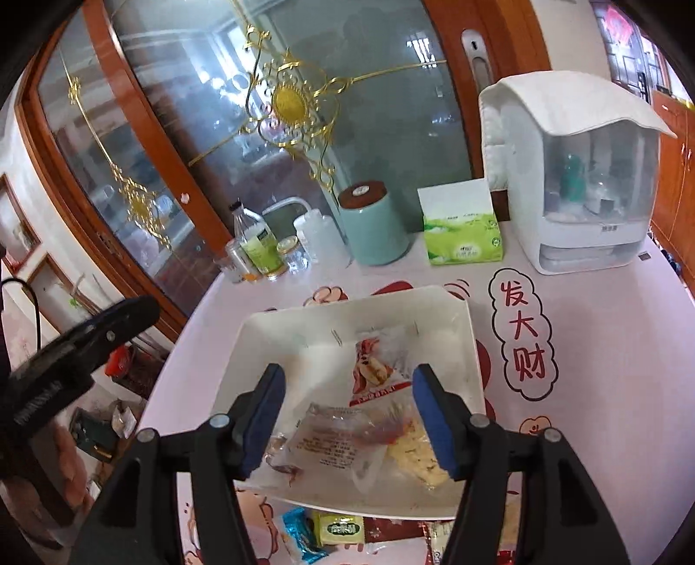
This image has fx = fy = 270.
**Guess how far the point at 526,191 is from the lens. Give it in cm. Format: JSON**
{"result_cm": 28.5}

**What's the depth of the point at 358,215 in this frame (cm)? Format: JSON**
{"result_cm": 42.2}

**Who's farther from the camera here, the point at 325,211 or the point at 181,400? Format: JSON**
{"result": "point at 325,211"}

